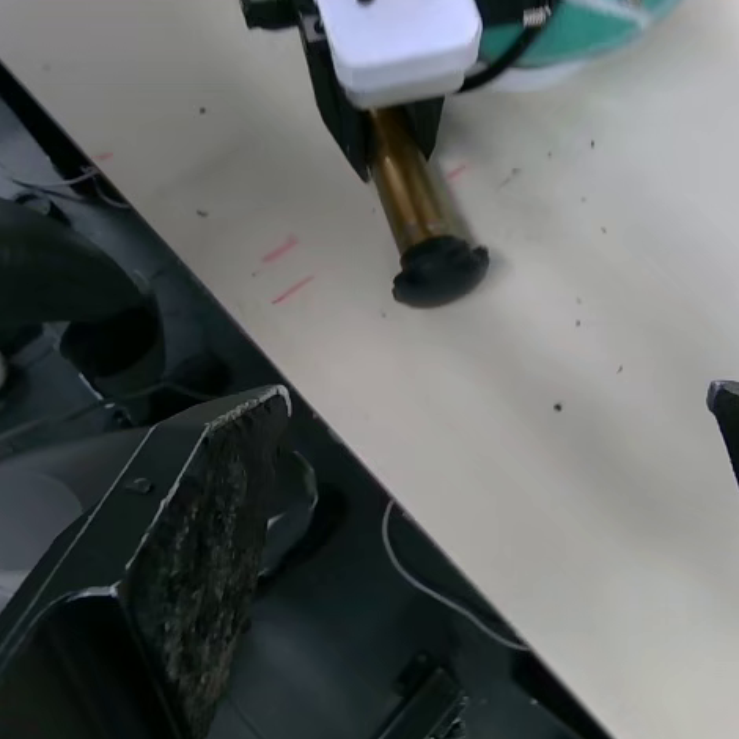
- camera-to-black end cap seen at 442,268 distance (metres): 0.260
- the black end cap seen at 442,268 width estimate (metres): 0.037
